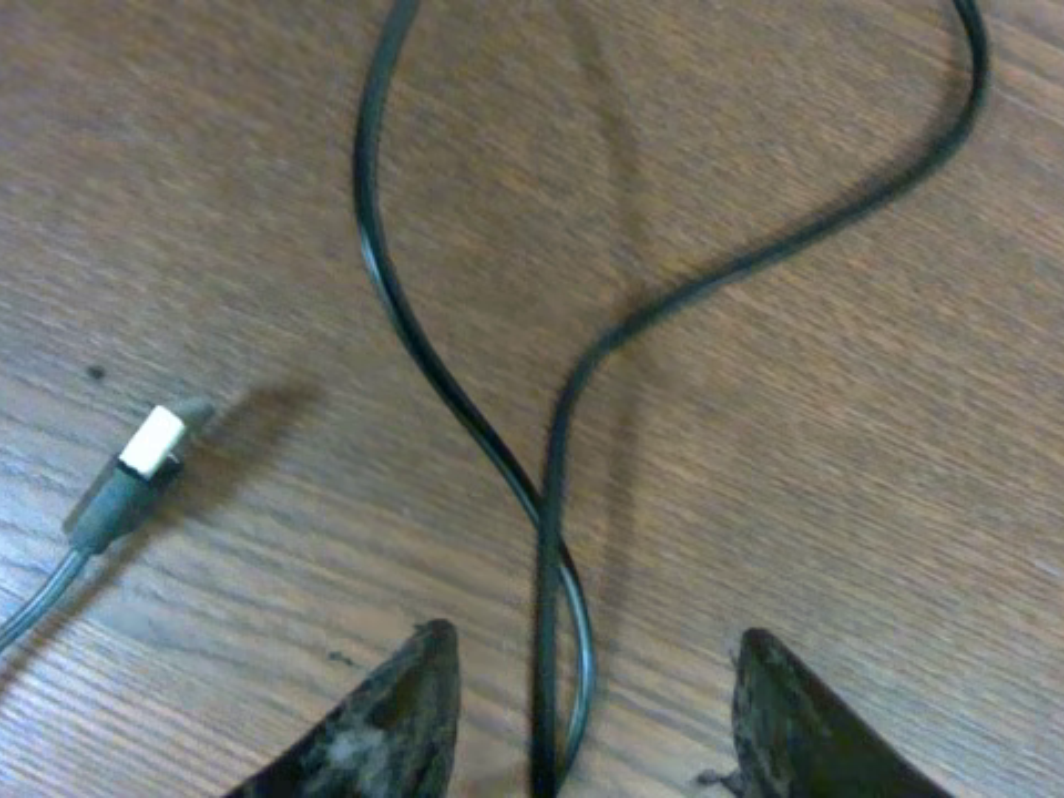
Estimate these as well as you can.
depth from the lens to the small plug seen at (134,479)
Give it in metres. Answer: About 0.127m
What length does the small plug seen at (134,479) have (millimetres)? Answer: About 33mm
